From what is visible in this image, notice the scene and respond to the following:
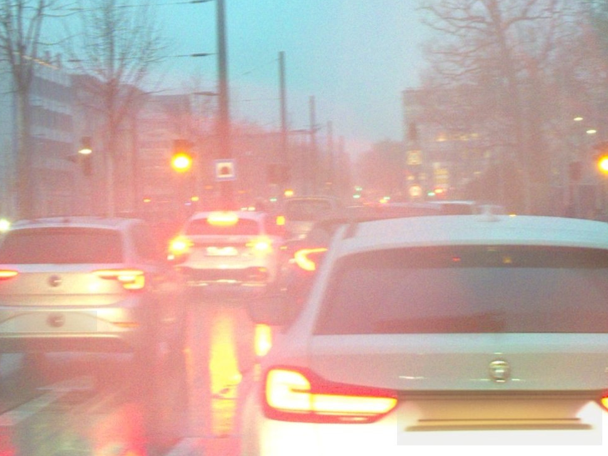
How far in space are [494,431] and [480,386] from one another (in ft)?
0.52

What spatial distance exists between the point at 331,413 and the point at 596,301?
0.96 m

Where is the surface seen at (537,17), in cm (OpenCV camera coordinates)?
(378, -339, 3464)

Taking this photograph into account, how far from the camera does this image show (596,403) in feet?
23.4

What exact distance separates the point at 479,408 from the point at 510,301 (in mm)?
370

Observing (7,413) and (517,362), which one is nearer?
(517,362)

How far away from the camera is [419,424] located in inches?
282

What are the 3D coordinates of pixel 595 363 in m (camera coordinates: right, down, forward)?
(0.97, 0.45, 7.13)

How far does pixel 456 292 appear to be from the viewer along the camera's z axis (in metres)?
7.18

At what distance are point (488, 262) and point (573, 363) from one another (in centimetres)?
45

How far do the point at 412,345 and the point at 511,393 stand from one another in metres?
0.37

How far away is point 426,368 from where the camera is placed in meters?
7.15

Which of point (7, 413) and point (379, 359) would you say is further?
point (7, 413)

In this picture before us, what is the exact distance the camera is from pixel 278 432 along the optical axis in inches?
287

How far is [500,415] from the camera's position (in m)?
7.15

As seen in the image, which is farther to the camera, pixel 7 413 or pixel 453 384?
pixel 7 413

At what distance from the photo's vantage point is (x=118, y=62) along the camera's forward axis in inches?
1707

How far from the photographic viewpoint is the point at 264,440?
732cm

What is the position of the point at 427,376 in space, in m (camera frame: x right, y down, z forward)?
(0.41, 0.49, 7.15)

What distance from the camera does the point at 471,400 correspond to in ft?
23.4

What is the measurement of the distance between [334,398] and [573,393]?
2.62 ft
